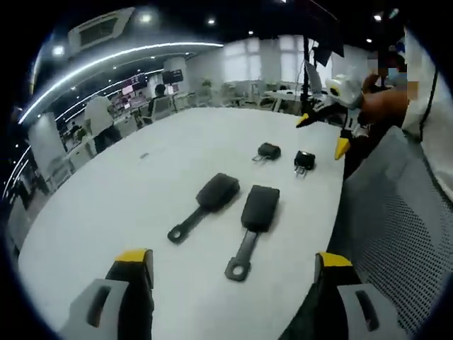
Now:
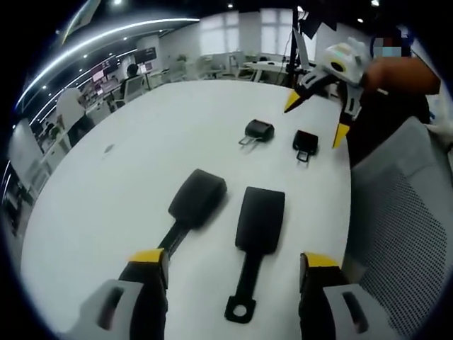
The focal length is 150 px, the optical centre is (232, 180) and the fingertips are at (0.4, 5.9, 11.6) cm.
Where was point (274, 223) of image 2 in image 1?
[269, 210]
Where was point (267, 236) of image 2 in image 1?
[263, 218]
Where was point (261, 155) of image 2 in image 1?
[269, 169]
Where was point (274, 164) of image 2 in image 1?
[277, 175]
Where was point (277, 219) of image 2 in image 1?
[271, 206]
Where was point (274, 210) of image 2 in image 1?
[270, 200]
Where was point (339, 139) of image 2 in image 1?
[339, 149]
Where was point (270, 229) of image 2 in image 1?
[265, 213]
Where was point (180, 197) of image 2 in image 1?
[205, 190]
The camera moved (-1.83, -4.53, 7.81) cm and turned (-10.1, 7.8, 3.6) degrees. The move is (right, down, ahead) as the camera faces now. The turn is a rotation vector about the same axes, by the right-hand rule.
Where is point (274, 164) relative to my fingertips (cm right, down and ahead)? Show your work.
Same point in image 1: (277, 175)
Lens distortion: small
Corrected for the turn = (277, 175) rotated by (10.1, -7.8, -3.6) degrees = (255, 146)
Shift in x = 255 − 274 = -19 px
Pixels from centre = 255 − 232 = 23 px
Depth = (focal length × move right − pixels from centre × move ahead) / shift = (150 × (-1.83) − 23 × 7.81) / (-19) = (-274.5 − 179.63) / (-19) = -454.13 / (-19) = 23.9 cm
Right of the camera = (x − centre x) × depth / focal length = (274 − 232) × 23.9 / 150 = 6.7 cm
Down from the camera = (y − centre y) × depth / focal length = (164 − 180) × 23.9 / 150 = -2.5 cm
From the fingertips = (right, down, depth) − fingertips = (6.7, -2.5, 23.9) − (0.4, 5.9, 11.6) = (6.3, -8.4, 12.3) cm
Would closing now pinch that exact spot? no
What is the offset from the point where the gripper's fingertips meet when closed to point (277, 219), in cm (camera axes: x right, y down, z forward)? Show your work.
Same point in image 1: (271, 206)
Lens distortion: small
Corrected for the turn = (271, 206) rotated by (10.1, -7.8, -3.6) degrees = (250, 177)
Shift in y = 177 − 219 = -42 px
Pixels from centre = 177 − 180 = -3 px
Depth = (focal length × move down − pixels from centre × move ahead) / shift = (150 × (-4.53) − (-3) × 7.81) / (-42) = (-679.5 − (-23.43)) / (-42) = -656.07 / (-42) = 15.6 cm
Right of the camera ≈ 4.9 cm
Down from the camera ≈ 4.3 cm
From the fingertips = (right, down, depth) − fingertips = (4.9, 4.3, 15.6) − (0.4, 5.9, 11.6) = (4.5, -1.6, 4.0) cm
Would closing now pinch that exact spot? no
